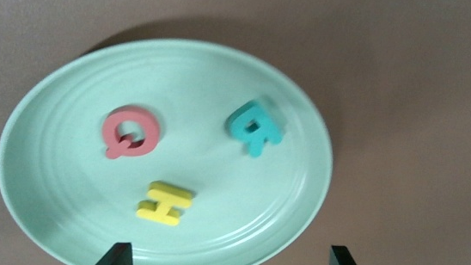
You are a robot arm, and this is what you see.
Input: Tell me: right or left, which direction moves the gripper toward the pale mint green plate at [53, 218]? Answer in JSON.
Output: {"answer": "left"}
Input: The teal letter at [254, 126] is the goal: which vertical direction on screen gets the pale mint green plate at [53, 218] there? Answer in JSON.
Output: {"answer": "up"}
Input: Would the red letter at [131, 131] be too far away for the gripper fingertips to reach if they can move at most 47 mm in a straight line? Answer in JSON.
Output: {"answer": true}
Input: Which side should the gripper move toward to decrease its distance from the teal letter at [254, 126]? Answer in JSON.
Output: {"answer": "right"}
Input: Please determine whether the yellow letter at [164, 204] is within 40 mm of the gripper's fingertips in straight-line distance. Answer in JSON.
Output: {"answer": false}
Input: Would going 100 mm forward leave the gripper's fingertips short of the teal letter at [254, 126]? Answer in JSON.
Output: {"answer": false}
